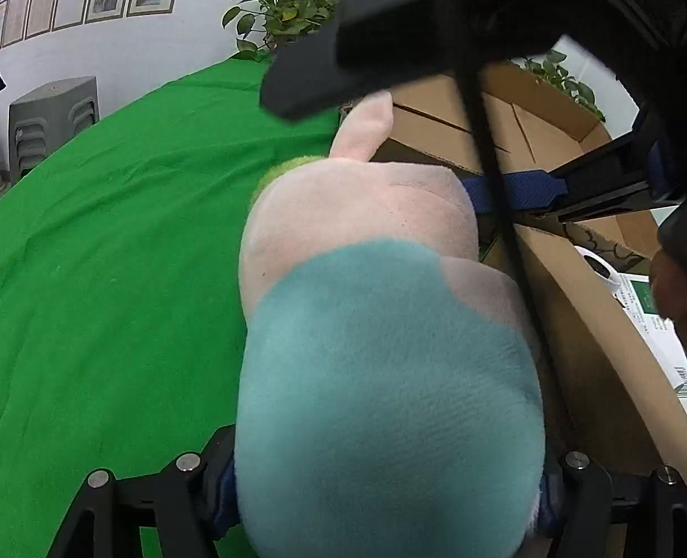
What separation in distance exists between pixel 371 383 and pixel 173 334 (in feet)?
0.495

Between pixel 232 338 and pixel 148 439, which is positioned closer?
pixel 148 439

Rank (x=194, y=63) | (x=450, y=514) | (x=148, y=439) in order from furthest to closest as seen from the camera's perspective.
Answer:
(x=194, y=63), (x=148, y=439), (x=450, y=514)

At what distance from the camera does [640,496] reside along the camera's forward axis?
0.050 m

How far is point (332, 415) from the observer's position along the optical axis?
0.071m

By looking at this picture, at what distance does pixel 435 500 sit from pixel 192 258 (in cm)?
21.4

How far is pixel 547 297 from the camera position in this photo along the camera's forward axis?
190 millimetres

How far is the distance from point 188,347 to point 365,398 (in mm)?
141

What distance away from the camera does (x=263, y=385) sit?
84 mm

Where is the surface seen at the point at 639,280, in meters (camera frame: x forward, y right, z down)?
(0.262, 0.309, -0.002)

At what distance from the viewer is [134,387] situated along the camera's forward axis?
0.150 m

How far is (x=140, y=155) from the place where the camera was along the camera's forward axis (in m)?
0.305

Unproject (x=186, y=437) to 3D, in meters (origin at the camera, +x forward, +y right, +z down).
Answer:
(0.141, -0.078, 0.075)

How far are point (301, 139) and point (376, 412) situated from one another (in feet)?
1.288

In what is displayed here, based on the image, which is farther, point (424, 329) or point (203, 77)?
point (203, 77)

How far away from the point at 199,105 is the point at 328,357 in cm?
50.5

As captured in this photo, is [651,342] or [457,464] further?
[651,342]

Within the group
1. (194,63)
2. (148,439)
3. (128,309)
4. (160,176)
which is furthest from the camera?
(194,63)

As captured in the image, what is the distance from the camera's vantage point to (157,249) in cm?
22.1

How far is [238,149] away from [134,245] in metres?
0.174

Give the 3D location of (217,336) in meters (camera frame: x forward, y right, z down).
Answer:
(0.187, -0.073, 0.032)

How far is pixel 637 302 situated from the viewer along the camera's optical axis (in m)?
0.242

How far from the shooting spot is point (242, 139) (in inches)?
14.48
